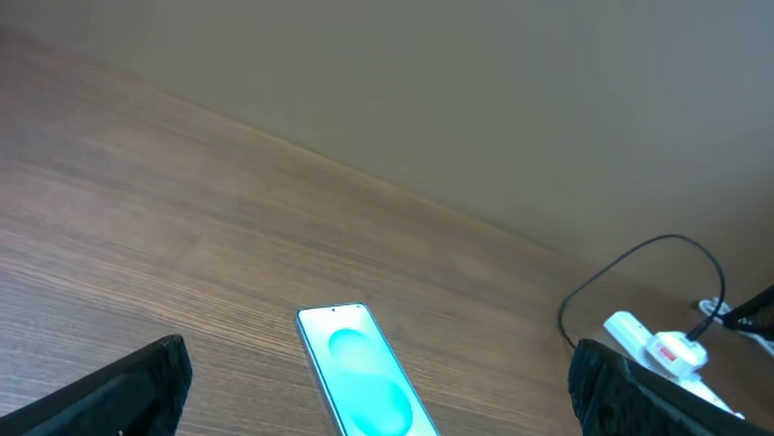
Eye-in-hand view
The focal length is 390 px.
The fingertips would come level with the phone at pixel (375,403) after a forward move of 4.8 inches.
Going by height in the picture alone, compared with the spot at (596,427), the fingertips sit higher.
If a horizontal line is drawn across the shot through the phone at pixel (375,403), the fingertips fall above it.
